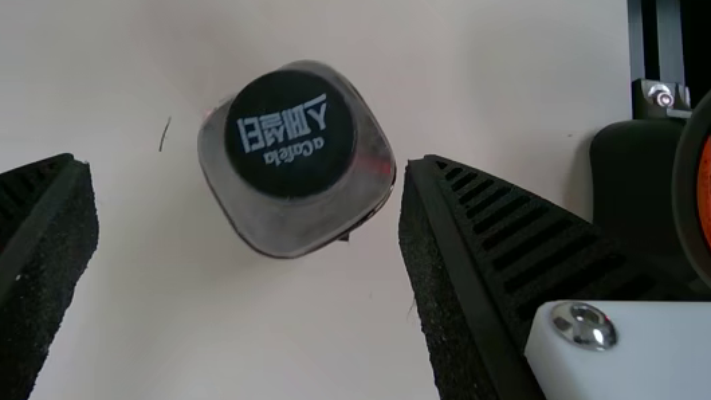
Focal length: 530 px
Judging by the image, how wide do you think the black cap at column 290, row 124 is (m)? around 0.036 m
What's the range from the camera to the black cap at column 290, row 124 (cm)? around 14.7 cm
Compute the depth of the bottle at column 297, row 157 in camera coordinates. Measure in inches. around 5.7 in
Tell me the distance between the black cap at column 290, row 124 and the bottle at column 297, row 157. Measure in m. around 0.010 m
